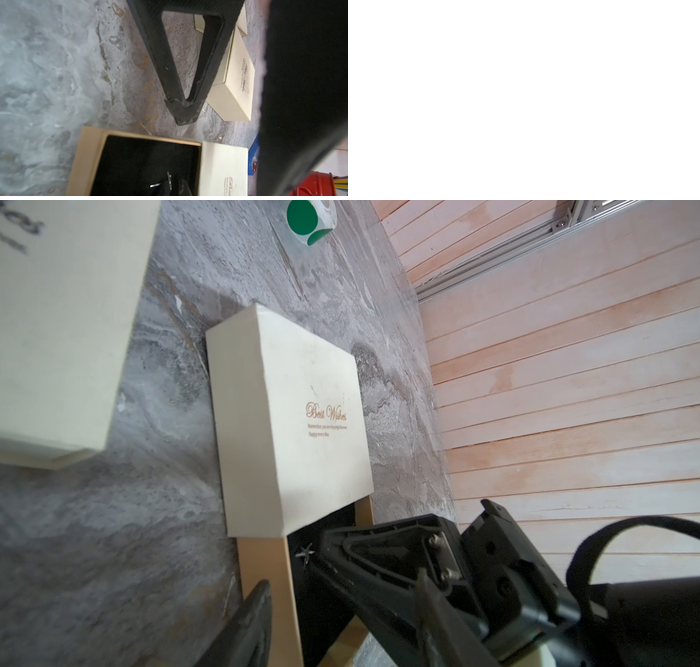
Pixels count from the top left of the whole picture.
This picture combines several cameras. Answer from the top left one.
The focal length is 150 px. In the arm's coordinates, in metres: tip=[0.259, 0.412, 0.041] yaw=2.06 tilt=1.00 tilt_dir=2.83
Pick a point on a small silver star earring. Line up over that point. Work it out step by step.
Small silver star earring: pixel (169, 179)
Spot straight below the gripper: (173, 189)
Gap right in the picture ≈ -0.006 m
Gap up in the picture ≈ 0.006 m
Picture right, in the arm's axes = (cos(yaw), sin(yaw)) = (cos(2.06), sin(2.06)) = (-0.470, 0.883)
Picture up, in the arm's axes = (-sin(yaw), cos(yaw)) = (-0.883, -0.470)
Move = gap right × picture right + gap up × picture up = -0.006 × (-0.470, 0.883) + 0.006 × (-0.883, -0.470) = (-0.002, -0.008) m
Target = tip + move = (0.259, 0.412) + (-0.002, -0.008) = (0.257, 0.404) m
Distance to move = √((-0.002)² + (-0.008)²) = 0.008 m
Lined up already (within 0.02 m)? 0.008 < 0.02, so yes
